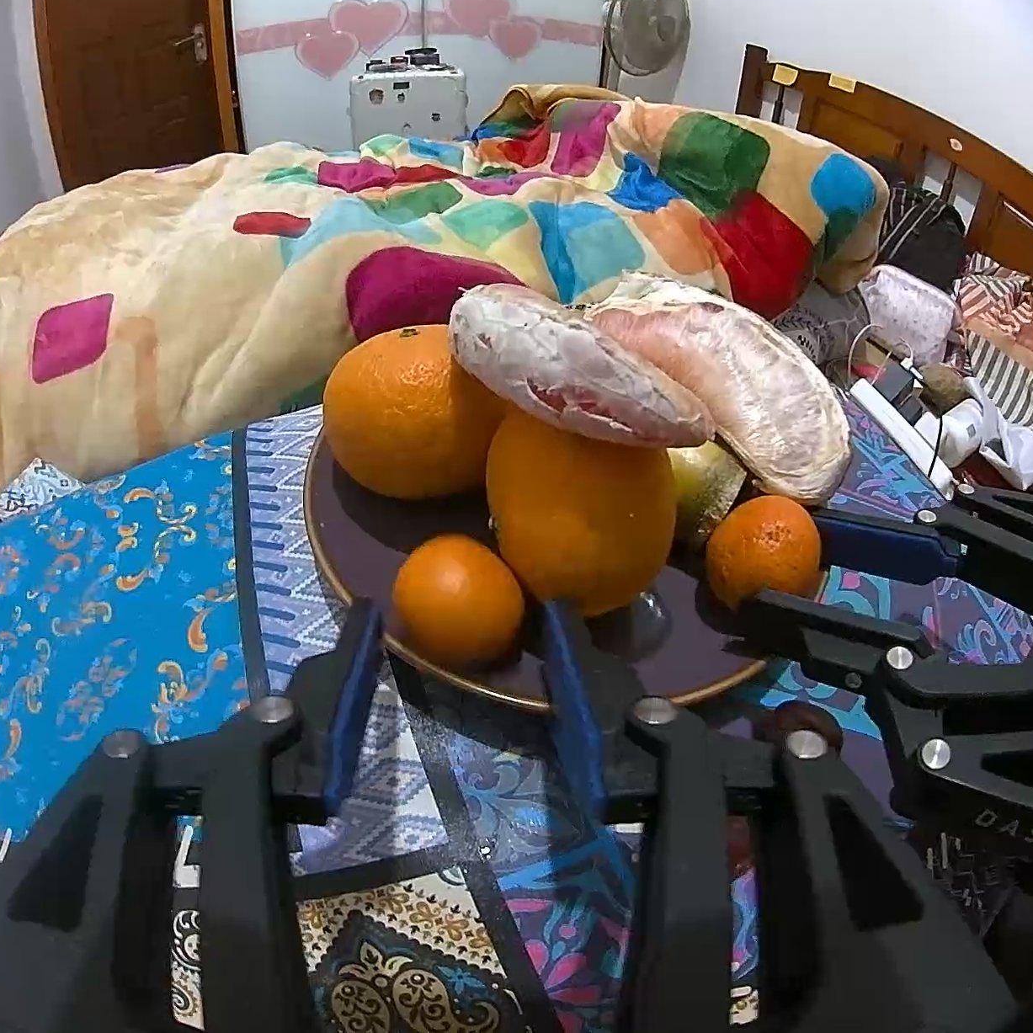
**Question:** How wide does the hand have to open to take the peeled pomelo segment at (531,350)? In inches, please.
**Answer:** approximately 0.8 in

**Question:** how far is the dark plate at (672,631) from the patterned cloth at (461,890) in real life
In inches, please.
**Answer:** approximately 3.8 in

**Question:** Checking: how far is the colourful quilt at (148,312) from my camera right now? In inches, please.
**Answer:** approximately 14.2 in

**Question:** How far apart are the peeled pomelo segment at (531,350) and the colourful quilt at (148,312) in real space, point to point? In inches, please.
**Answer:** approximately 15.6 in

